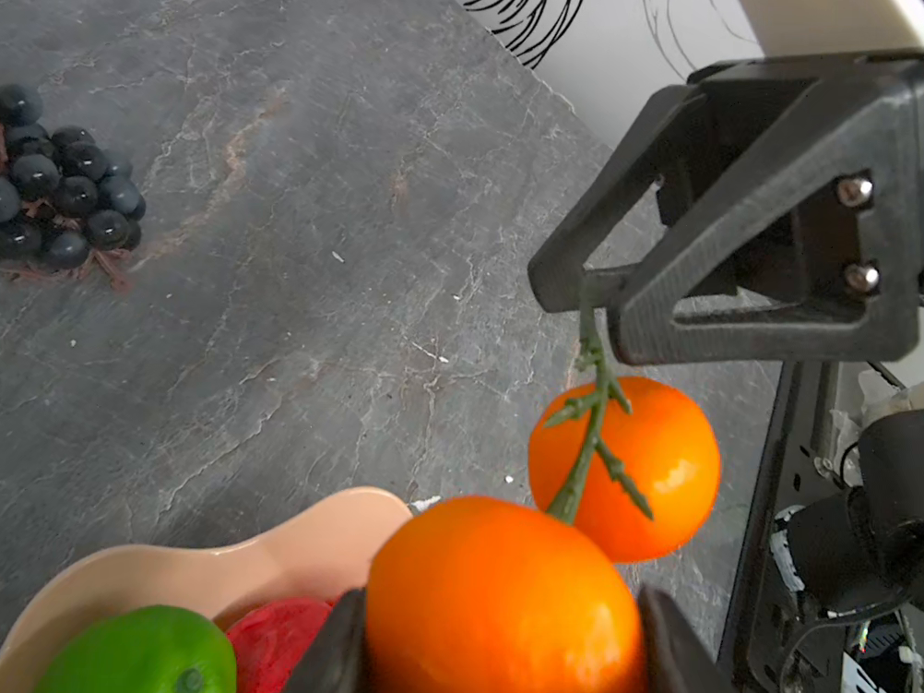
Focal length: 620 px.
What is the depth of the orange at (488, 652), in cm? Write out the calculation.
Real span ≈ 3.5 cm
Endpoints: (368, 652), (644, 652)
Span in the image = 644 − 368 = 276 px
Distance = focal length × real span ÷ span in the image = 620 × 3.5 ÷ 276 = 7.9 cm
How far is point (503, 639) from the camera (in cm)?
7.4
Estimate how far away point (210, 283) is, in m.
0.34
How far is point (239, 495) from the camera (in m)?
0.28
